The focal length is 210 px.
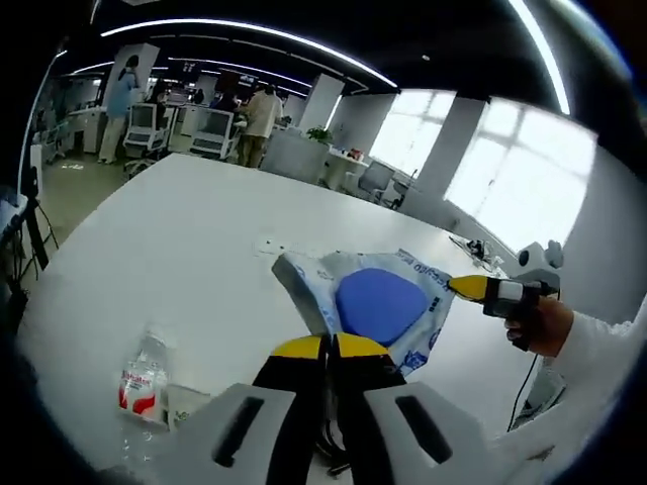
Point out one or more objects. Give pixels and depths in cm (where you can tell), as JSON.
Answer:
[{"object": "red label", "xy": [144, 380]}, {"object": "counter", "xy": [192, 243], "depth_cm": 36.3}, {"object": "blue oval panel", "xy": [378, 303]}]

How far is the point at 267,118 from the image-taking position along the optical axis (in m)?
2.223

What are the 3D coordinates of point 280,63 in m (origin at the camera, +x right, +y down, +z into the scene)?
(-1.326, -4.748, 4.140)

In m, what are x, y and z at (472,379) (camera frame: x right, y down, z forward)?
(0.312, 0.305, 0.312)

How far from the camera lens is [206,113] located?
1.739 metres

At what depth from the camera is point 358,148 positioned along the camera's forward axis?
15.790 ft

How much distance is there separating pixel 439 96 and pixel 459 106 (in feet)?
2.125

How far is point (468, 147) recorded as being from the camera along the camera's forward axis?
7.278ft

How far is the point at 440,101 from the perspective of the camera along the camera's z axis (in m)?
2.727

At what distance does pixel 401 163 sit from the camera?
3475 millimetres

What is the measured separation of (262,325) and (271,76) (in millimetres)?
6548

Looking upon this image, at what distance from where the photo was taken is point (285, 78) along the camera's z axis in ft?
15.379

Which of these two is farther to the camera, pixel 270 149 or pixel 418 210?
pixel 418 210

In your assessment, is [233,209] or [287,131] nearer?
[233,209]

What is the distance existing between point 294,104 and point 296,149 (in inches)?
195.17

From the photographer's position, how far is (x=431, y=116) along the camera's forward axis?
2.914m

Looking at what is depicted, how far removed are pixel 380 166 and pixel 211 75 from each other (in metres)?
3.485

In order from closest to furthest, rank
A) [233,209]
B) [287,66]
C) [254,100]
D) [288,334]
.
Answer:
[288,334] < [233,209] < [254,100] < [287,66]
